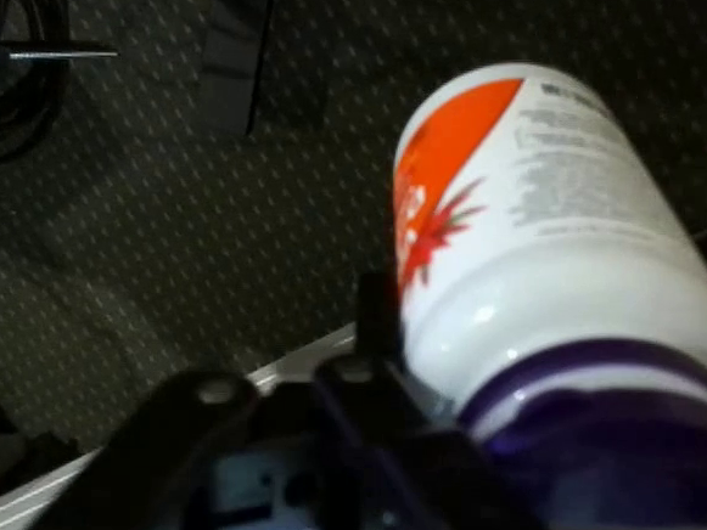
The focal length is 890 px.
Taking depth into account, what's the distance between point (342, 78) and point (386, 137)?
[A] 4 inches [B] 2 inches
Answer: [A] 4 inches
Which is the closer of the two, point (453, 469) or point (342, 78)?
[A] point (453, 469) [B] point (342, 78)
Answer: [A] point (453, 469)
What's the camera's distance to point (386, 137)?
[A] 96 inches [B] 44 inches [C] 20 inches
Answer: [B] 44 inches
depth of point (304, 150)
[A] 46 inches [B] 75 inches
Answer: [A] 46 inches
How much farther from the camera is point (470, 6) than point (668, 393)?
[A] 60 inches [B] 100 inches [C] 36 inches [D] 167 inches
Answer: [C] 36 inches
